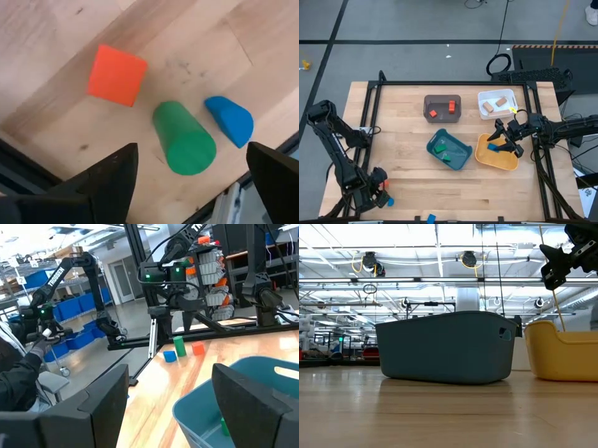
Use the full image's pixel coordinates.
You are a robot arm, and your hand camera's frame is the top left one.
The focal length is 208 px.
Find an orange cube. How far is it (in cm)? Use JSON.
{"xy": [117, 75], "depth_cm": 12.2}
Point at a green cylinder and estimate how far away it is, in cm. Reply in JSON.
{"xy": [183, 138], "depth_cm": 11.8}
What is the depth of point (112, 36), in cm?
14.2
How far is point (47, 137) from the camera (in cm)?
15.7
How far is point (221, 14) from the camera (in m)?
0.152
